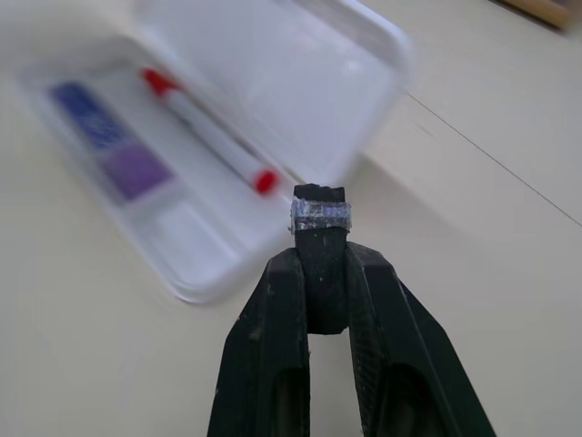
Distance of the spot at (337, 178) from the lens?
Along the camera's viewing axis, the spot at (337, 178) is 201 mm out.
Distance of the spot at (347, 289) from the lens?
Along the camera's viewing axis, the spot at (347, 289) is 87 mm out.
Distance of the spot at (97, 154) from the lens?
Along the camera's viewing axis, the spot at (97, 154) is 218 mm out.
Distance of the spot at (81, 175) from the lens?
Along the camera's viewing axis, the spot at (81, 175) is 214 mm out.
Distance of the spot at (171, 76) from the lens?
Along the camera's viewing axis, the spot at (171, 76) is 257 mm out.
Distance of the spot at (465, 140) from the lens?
Along the camera's viewing axis, the spot at (465, 140) is 283 mm out.
